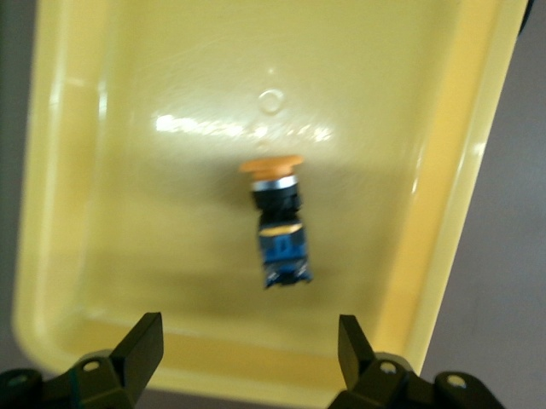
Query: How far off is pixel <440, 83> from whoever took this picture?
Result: 0.216 m
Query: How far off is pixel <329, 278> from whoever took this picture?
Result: 0.236 m
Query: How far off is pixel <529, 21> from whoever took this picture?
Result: 0.215 m
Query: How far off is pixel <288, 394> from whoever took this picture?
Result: 0.226 m
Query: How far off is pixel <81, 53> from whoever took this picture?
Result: 0.193 m
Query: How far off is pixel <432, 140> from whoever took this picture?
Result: 0.219 m
